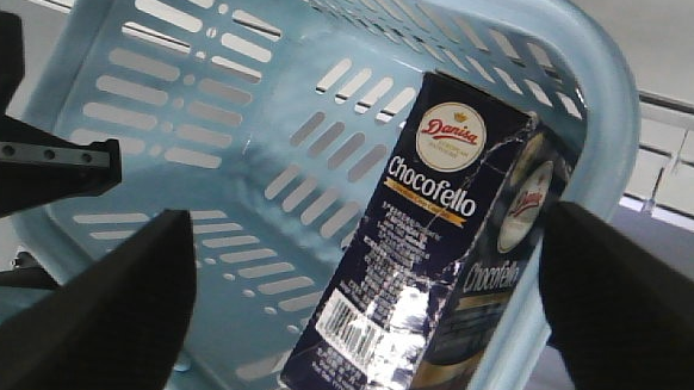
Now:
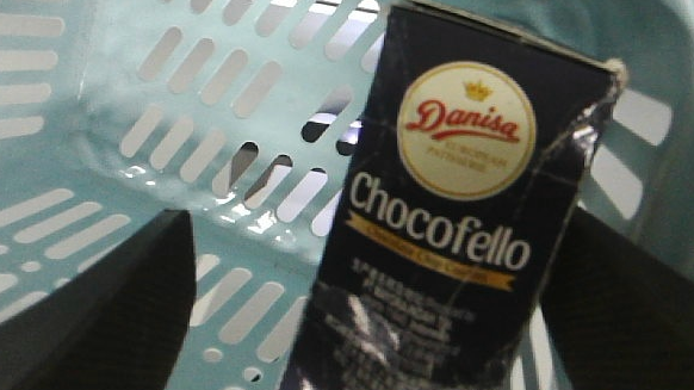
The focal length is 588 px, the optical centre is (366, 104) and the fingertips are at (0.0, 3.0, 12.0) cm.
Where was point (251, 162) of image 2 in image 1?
[350, 216]
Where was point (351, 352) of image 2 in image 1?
[373, 255]
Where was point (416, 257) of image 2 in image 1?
[414, 199]
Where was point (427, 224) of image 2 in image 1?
[422, 182]
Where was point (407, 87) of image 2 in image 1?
[425, 111]
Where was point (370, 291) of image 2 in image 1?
[388, 219]
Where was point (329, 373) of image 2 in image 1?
[360, 268]
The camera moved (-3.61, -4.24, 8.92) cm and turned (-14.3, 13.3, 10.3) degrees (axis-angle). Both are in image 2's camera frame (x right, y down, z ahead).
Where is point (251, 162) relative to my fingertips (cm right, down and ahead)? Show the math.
In image 1: (350, 216)
Lens distortion: small
With the camera's turn undone = (350, 216) rotated by (14.3, -13.3, -10.3) degrees = (219, 83)
Disparity in y = 83 - 162 = -79 px
Pixels from centre = 83 - 104 = -21 px
Depth = (focal length * move down - pixels from centre * move ahead) / disparity = (588 * (-4.24) - (-21) * 8.92) / (-79) = (-2493.12 - (-187.32)) / (-79) = -2305.8 / (-79) = 29.2 cm
Right of the camera = (x - centre x) * depth / focal length = (251 - 366) * 29.2 / 588 = -5.7 cm
Down from the camera = (y - centre y) * depth / focal length = (162 - 104) * 29.2 / 588 = 2.9 cm
From the fingertips = (right, down, depth) - fingertips = (-5.7, 2.9, 29.2) - (0.0, 3.0, 12.0) = (-5.7, -0.1, 17.2) cm
Between the fingers? no
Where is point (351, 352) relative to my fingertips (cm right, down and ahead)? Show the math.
In image 1: (373, 255)
Lens distortion: small
With the camera's turn undone = (373, 255) rotated by (14.3, -13.3, -10.3) degrees = (250, 115)
Disparity in y = 115 - 352 = -237 px
Pixels from centre = 115 - 104 = 11 px
Depth = (focal length * move down - pixels from centre * move ahead) / disparity = (588 * (-4.24) - 11 * 8.92) / (-237) = (-2493.12 - 98.12) / (-237) = -2591.24 / (-237) = 10.9 cm
Right of the camera = (x - centre x) * depth / focal length = (351 - 366) * 10.9 / 588 = -0.3 cm
Down from the camera = (y - centre y) * depth / focal length = (352 - 104) * 10.9 / 588 = 4.6 cm
From the fingertips = (right, down, depth) - fingertips = (-0.3, 4.6, 10.9) - (0.0, 3.0, 12.0) = (-0.3, 1.6, -1.1) cm
Between the fingers? maybe
